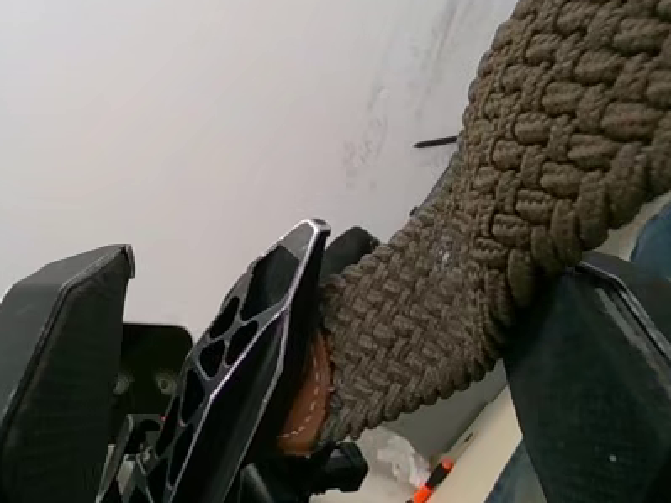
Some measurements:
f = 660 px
- Tell me which of the spot at (616,330) and the spot at (288,296) is more distant from the lens.
- The spot at (288,296).
- How far do you reckon the spot at (523,263) is from the spot at (426,364)? Use millimetres.
- 29 mm.
- Can you tell me which is farther away, the spot at (426,364) or the spot at (538,396)?
- The spot at (426,364).
